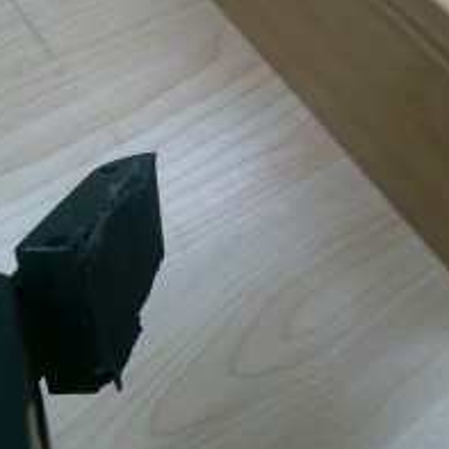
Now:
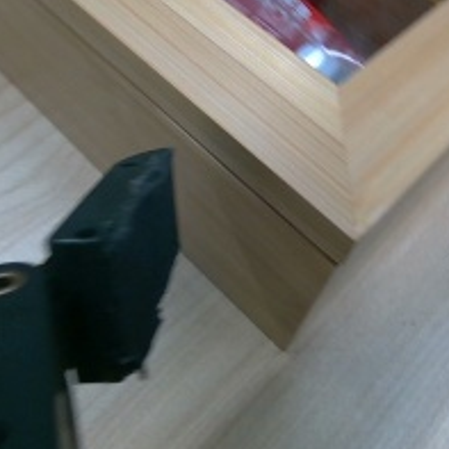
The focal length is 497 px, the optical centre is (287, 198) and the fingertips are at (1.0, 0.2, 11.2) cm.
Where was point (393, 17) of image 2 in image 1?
out of view
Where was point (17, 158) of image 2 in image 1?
[272, 124]
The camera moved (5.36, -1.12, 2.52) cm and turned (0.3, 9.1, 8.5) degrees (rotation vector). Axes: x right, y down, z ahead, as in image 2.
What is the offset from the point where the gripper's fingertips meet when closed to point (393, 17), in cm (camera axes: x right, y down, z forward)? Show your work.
Match in image 1: out of view, so can't triangulate
Depth ≈ 14.6 cm
Right of the camera = (x − centre x) × depth ÷ focal length = (393 − 287) × 14.6 ÷ 497 = 3.1 cm
Down from the camera = (y − centre y) × depth ÷ focal length = (17 − 198) × 14.6 ÷ 497 = -5.3 cm
Offset = (right, down, depth) − fingertips = (3.1, -5.3, 14.6) − (1.0, 0.2, 11.2) = (2.1, -5.5, 3.4) cm
Between the fingers? no
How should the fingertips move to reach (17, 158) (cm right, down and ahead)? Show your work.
Match in image 1: (272, 124)
Lens distortion: small
With the camera's turn undone = (272, 124) rotated by (-0.3, -9.1, -8.5) degrees = (181, 134)
Disparity in x = 181 − 17 = 164 px
Pixels from centre = 181 − 287 = -106 px
Depth = (focal length × move right − pixels from centre × move ahead) ÷ disparity = (497 × 5.36 − (-106) × 2.52) ÷ 164 = (2663.92 − (-267.12)) ÷ 164 = 2931.04 ÷ 164 = 17.9 cm
Right of the camera = (x − centre x) × depth ÷ focal length = (17 − 287) × 17.9 ÷ 497 = -9.7 cm
Down from the camera = (y − centre y) × depth ÷ focal length = (158 − 198) × 17.9 ÷ 497 = -1.4 cm
Offset = (right, down, depth) − fingertips = (-9.7, -1.4, 17.9) − (1.0, 0.2, 11.2) = (-10.7, -1.6, 6.7) cm
Between the fingers? no
